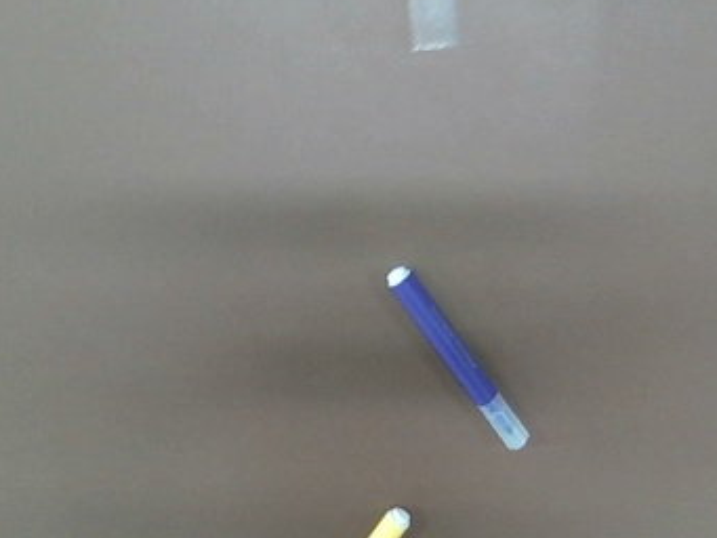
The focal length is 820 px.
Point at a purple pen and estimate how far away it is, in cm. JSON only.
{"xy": [404, 282], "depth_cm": 47.6}
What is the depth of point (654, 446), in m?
0.506
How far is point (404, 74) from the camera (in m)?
0.453
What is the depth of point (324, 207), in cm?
47.1
